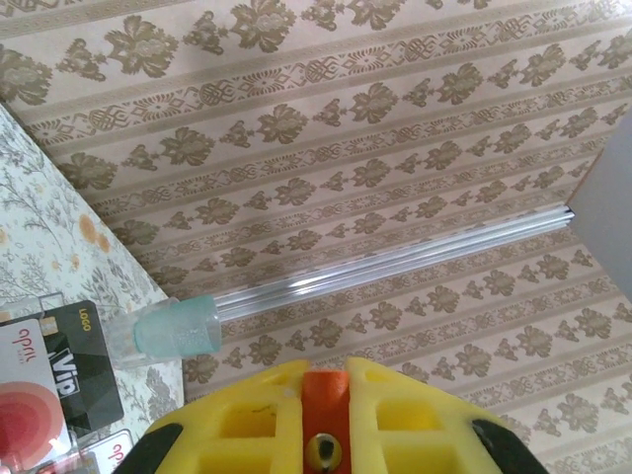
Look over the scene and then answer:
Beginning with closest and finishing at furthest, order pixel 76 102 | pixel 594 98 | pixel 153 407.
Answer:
pixel 76 102, pixel 153 407, pixel 594 98

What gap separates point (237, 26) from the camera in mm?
423

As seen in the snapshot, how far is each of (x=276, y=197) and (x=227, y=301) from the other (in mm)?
316

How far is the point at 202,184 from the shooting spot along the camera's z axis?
588 millimetres

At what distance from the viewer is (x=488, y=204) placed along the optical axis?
0.846 meters

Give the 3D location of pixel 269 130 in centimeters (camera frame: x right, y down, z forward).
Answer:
(-7.1, -15.2, 54.6)

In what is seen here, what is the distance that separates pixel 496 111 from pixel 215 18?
0.463m

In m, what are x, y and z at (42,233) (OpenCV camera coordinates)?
(-0.304, -0.005, 0.419)

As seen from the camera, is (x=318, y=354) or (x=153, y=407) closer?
(x=153, y=407)

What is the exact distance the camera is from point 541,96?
635mm

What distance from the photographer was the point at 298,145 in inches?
22.90

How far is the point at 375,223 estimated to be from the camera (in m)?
0.790

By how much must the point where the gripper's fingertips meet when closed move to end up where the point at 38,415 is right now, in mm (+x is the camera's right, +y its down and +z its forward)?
(-171, 73, 136)

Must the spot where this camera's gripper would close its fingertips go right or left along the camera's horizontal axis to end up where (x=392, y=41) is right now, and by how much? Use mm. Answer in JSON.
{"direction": "right", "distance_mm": 92}

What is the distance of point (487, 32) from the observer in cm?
51.3

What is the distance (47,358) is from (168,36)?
0.341 m

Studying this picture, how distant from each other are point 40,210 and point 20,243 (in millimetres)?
60

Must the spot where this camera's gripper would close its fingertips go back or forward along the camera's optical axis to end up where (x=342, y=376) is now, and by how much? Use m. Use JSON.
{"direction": "back", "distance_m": 0.019}

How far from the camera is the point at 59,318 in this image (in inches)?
10.00

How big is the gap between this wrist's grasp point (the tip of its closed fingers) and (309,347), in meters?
0.740

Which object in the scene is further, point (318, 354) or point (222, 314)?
point (222, 314)

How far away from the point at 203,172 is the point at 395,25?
1.078 feet

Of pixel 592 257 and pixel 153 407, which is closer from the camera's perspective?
pixel 153 407

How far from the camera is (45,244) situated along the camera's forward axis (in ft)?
1.379

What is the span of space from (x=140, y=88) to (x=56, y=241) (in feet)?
0.665

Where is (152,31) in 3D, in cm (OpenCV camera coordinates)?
(-17.6, -21.8, 40.3)

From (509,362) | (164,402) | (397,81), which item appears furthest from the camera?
(509,362)
